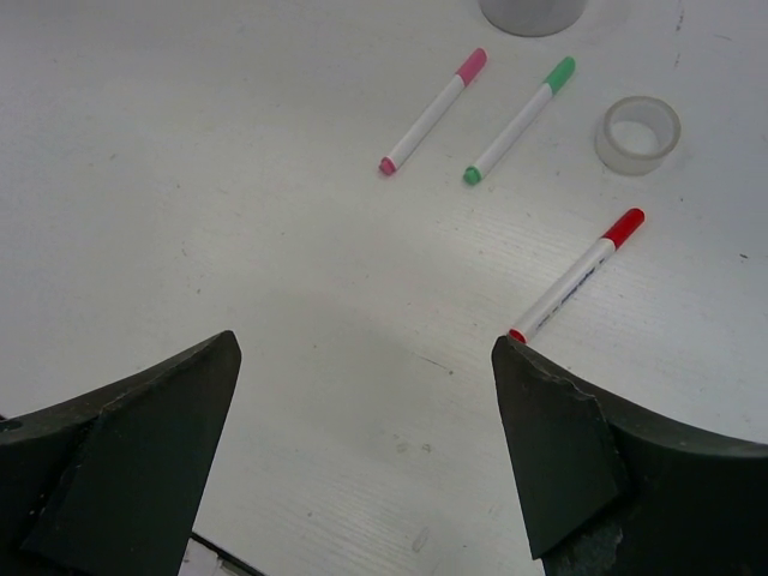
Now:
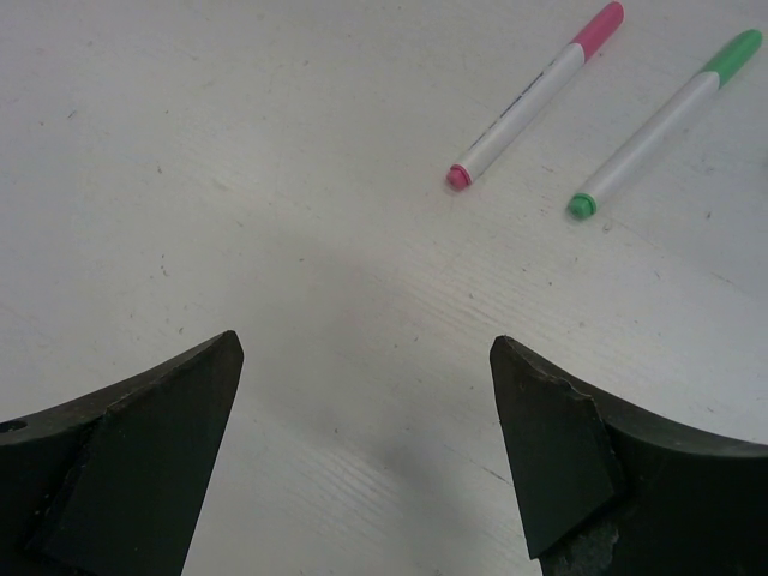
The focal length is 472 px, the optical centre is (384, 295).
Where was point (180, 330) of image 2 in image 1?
[198, 291]
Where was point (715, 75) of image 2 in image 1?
[547, 85]
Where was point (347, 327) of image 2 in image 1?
[318, 274]
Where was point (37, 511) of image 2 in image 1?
on the gripper
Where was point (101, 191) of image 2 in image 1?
[136, 204]
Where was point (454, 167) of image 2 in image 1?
[383, 159]
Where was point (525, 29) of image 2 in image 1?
[424, 70]
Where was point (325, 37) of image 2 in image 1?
[290, 88]
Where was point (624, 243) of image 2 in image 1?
[503, 196]
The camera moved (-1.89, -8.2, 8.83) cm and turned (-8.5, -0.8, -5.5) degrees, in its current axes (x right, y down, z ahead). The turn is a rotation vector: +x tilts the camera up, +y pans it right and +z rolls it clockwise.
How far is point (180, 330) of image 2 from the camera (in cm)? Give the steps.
Same point in image 1: (198, 291)
Lens distortion: small
Corrected for the turn = (198, 291) rotated by (8.5, 0.8, 5.5) degrees = (207, 203)
Disparity in y = 203 − 330 = -127 px
Pixels from centre = 203 − 295 = -92 px
Depth = (focal length × move down − pixels from centre × move ahead) ÷ disparity = (472 × (-8.2) − (-92) × 8.83) ÷ (-127) = (-3870.4 − (-812.36)) ÷ (-127) = -3058.04 ÷ (-127) = 24.1 cm
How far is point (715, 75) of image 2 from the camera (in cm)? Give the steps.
Same point in image 1: (547, 85)
Lens distortion: small
Corrected for the turn = (547, 85) rotated by (8.5, 0.8, 5.5) degrees = (593, 12)
Disparity in x = 593 − 715 = -122 px
Pixels from centre = 593 − 384 = 209 px
Depth = (focal length × move right − pixels from centre × move ahead) ÷ disparity = (472 × (-1.89) − 209 × 8.83) ÷ (-122) = (-892.08 − 1845.47) ÷ (-122) = -2737.55 ÷ (-122) = 22.4 cm
